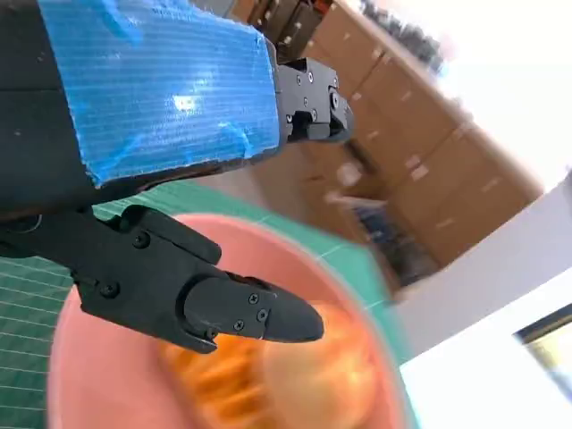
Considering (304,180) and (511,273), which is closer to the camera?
(511,273)

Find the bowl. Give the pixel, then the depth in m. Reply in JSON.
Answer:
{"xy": [81, 358], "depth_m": 0.157}

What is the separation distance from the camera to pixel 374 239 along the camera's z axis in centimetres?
159.5

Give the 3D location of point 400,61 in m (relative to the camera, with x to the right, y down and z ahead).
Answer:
(0.593, -0.796, 1.780)

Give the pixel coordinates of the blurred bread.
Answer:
(313, 366)

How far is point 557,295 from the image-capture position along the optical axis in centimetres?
81.9

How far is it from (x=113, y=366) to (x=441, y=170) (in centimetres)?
170.1

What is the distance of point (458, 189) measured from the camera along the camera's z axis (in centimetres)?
158.2

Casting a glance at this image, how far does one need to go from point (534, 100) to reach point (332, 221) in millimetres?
1074

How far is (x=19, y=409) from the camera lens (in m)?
0.186

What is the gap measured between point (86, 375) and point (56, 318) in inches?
3.49

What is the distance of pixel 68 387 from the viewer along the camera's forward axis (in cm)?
14.2

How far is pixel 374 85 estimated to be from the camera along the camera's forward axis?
6.218 feet

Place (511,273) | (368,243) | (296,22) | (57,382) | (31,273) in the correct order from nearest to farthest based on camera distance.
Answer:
(57,382) < (31,273) < (511,273) < (368,243) < (296,22)

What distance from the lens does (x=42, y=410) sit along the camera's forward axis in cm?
19.1

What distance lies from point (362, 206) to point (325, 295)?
1510 mm

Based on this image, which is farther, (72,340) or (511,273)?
(511,273)

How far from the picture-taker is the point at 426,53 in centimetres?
189.9

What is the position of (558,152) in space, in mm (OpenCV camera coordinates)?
(1204, -284, 1528)
